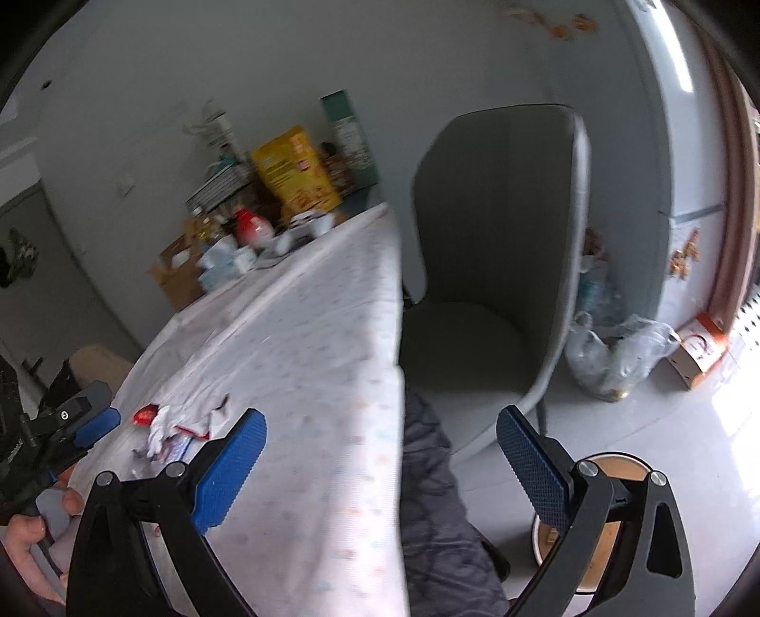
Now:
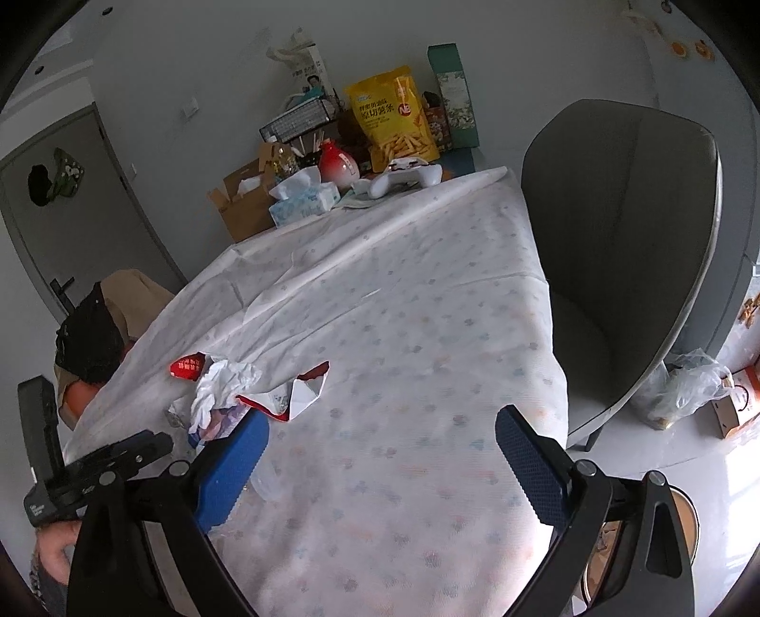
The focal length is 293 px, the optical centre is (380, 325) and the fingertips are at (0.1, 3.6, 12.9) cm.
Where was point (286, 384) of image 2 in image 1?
[208, 414]
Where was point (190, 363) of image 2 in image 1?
[147, 413]
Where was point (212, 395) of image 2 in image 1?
[161, 430]
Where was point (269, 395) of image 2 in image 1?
[198, 424]
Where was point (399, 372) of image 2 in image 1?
[274, 392]
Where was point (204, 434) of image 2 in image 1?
[158, 458]
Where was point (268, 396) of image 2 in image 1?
[198, 424]
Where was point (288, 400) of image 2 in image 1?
[209, 425]
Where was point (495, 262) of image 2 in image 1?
[352, 296]
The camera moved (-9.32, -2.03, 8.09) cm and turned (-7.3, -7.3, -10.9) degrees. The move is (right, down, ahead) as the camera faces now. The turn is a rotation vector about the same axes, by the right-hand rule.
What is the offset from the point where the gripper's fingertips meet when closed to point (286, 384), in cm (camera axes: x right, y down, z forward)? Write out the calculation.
In image 1: (208, 414)
Lens distortion: too large to triangulate
Estimated depth ~ 23.8 cm
Right of the camera ~ -8.0 cm
Down from the camera ~ 5.0 cm
Offset = (right, down, depth) - fingertips = (-8.0, 5.0, 23.8) - (0.1, 3.6, 12.9) = (-8.1, 1.4, 10.9) cm
Between the fingers? no
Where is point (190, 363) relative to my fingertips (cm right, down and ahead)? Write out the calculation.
In image 1: (147, 413)
Lens distortion: too large to triangulate
Estimated depth ~ 26.8 cm
Right of the camera ~ -20.7 cm
Down from the camera ~ 4.2 cm
Offset = (right, down, depth) - fingertips = (-20.7, 4.2, 26.8) - (0.1, 3.6, 12.9) = (-20.8, 0.6, 13.9) cm
Between the fingers? no
